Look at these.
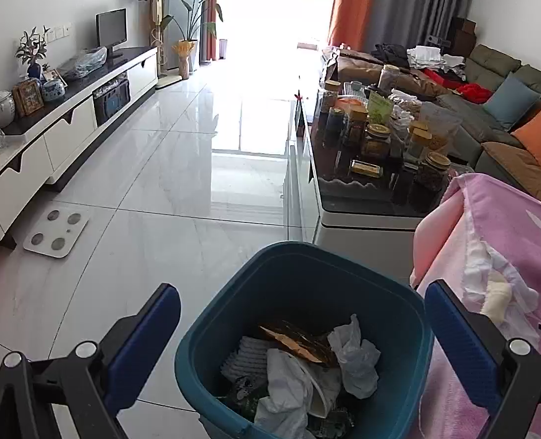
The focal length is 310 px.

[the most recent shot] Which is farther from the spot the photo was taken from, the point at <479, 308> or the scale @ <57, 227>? the scale @ <57, 227>
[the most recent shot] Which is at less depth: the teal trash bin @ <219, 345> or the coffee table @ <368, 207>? the teal trash bin
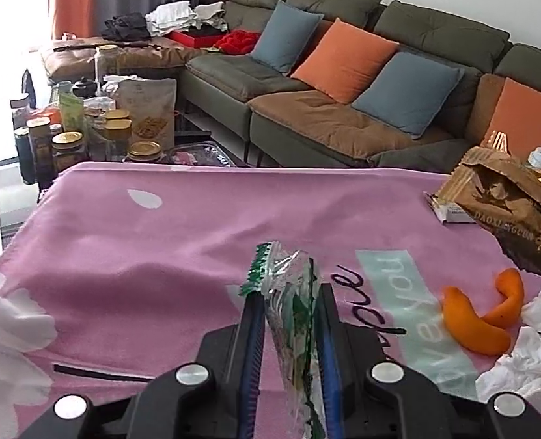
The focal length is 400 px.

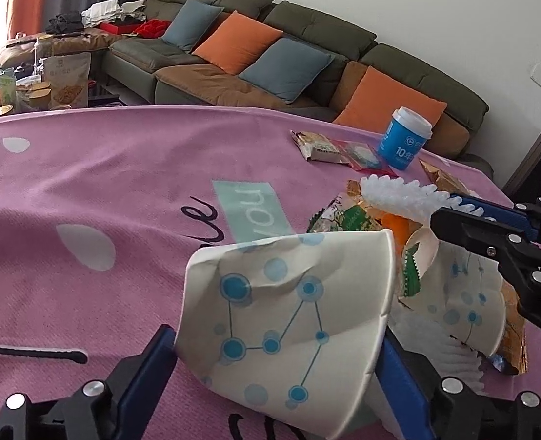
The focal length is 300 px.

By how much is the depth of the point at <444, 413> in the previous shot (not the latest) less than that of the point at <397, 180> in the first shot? 0.854 m
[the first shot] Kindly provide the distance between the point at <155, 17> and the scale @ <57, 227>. about 2.215 m
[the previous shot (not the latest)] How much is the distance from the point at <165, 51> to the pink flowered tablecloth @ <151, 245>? about 2.295 m
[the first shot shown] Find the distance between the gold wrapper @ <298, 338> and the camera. about 0.326 m
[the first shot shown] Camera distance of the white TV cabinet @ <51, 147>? about 1.200 m
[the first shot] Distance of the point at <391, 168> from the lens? about 0.964 m
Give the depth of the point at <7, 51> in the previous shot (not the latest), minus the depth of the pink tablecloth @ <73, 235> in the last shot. 3.371 m
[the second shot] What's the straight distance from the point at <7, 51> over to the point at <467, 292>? about 4.894 m
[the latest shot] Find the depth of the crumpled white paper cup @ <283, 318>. about 0.098 m
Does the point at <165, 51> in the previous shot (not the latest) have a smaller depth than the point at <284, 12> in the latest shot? no
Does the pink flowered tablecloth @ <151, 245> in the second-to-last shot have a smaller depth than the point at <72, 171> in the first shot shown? yes
